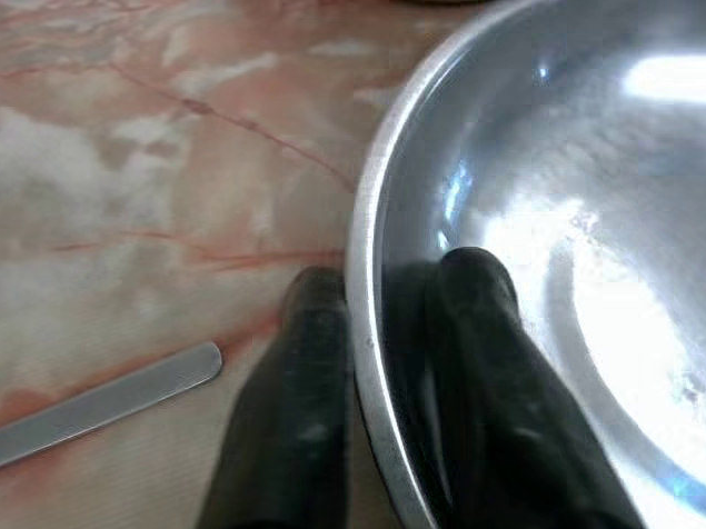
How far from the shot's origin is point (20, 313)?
0.386 ft

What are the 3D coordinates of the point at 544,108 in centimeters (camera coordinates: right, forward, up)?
(5.3, 12.4, 4.3)

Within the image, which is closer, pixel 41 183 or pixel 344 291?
pixel 344 291

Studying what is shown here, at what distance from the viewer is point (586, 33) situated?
121 mm

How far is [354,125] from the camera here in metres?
0.141

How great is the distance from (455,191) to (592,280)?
1.56 inches

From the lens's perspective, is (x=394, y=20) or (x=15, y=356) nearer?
(x=15, y=356)

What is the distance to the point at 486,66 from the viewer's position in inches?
4.58

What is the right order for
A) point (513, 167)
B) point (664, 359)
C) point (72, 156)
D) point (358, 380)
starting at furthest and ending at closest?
point (72, 156)
point (513, 167)
point (664, 359)
point (358, 380)

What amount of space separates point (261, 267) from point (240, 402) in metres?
0.058

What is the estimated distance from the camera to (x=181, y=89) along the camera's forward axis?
0.506 ft

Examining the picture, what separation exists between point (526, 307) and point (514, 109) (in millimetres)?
55

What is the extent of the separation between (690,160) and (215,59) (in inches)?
6.01

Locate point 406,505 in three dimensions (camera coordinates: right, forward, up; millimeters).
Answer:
(8, 67, -36)

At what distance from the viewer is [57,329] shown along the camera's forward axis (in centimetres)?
11.5

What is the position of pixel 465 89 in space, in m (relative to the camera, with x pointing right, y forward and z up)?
(0.029, 0.116, 0.045)

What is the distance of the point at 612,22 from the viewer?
0.121 meters

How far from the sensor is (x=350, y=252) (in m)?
0.097

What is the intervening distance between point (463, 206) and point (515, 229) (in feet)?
0.047

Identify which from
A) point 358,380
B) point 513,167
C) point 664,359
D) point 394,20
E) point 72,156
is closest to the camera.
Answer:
point 358,380

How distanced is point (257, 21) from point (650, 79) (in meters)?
0.134

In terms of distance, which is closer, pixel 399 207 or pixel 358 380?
pixel 358 380

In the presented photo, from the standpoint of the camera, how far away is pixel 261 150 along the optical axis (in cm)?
13.9
